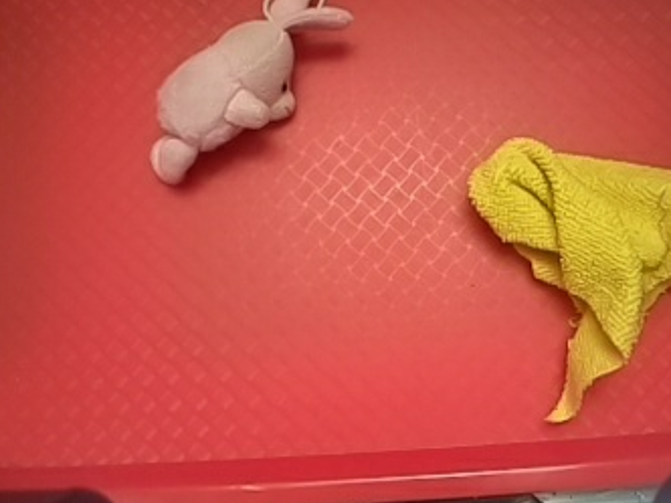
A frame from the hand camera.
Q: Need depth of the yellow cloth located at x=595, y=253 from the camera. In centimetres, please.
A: 27.9
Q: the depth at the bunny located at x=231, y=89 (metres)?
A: 0.302
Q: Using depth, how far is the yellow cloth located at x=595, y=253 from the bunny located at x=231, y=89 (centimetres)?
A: 17.4
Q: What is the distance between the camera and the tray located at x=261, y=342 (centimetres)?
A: 31.1
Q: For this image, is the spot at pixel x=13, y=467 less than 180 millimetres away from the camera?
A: No.
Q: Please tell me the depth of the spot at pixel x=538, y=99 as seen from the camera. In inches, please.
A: 12.4
